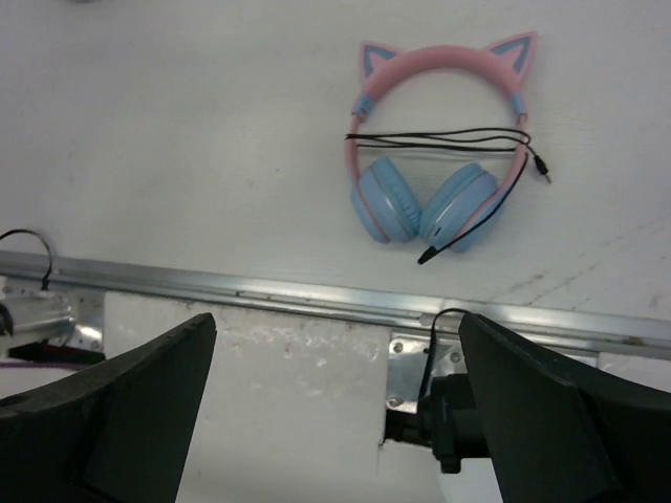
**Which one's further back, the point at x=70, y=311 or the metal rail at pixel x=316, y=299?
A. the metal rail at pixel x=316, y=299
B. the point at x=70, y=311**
B

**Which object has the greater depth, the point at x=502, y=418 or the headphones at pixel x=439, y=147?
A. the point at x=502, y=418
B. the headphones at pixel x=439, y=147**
B

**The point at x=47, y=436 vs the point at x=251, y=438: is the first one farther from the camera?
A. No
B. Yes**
A

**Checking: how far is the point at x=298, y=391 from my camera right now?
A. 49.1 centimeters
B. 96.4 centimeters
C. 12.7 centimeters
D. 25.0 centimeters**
A

